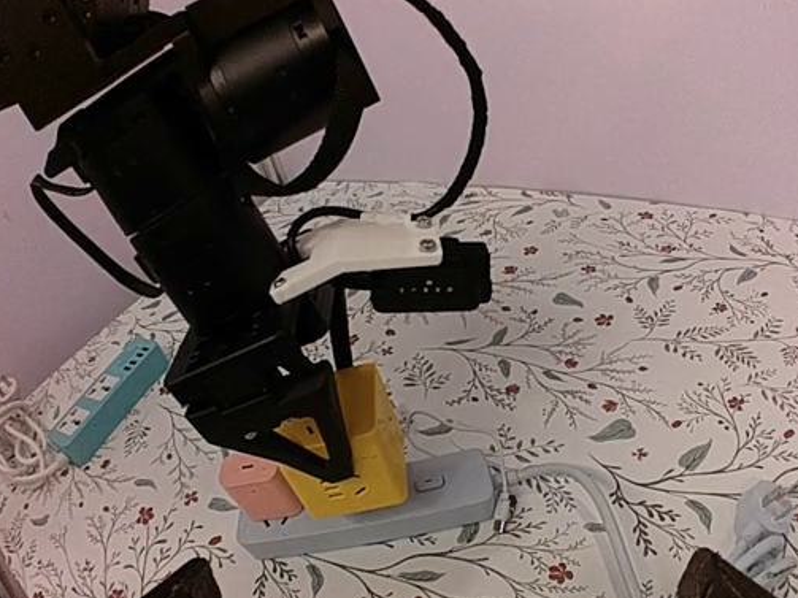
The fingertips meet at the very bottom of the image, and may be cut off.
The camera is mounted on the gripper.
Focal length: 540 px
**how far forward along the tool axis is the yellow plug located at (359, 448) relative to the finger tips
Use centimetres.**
14.9 centimetres.

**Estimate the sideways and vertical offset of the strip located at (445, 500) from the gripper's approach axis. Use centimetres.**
0.1 centimetres to the right / 15.0 centimetres down.

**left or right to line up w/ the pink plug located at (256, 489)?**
Left.

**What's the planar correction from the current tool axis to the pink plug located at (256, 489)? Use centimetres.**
11.5 centimetres to the left / 14.0 centimetres down.

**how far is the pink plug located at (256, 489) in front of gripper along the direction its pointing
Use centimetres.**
17.3 centimetres.

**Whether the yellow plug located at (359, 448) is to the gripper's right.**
No.

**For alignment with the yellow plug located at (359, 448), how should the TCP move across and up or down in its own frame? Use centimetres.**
4.2 centimetres to the left / 8.4 centimetres down.

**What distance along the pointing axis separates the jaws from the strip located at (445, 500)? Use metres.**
0.179 metres.

